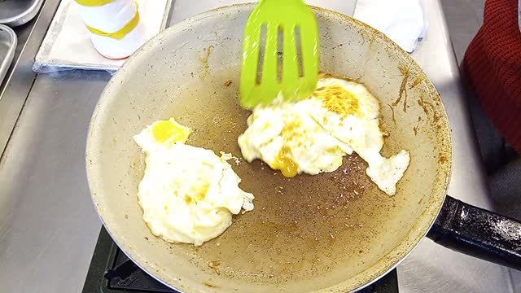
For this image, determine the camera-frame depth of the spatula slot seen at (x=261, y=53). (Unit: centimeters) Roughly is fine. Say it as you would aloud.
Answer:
Fifty-eight centimetres.
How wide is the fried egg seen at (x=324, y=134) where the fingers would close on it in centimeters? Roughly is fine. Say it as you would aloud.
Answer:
Seven centimetres.
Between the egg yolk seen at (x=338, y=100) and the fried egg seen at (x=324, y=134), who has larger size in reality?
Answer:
The fried egg.
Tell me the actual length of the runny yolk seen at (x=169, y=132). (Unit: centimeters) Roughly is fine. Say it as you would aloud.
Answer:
Three centimetres.
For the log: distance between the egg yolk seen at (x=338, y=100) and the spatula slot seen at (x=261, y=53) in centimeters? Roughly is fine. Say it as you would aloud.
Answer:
Eight centimetres.
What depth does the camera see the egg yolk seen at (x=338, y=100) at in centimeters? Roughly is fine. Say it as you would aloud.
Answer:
Fifty-five centimetres.
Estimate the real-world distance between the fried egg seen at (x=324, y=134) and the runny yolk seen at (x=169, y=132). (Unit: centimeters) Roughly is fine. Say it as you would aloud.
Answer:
Twelve centimetres.
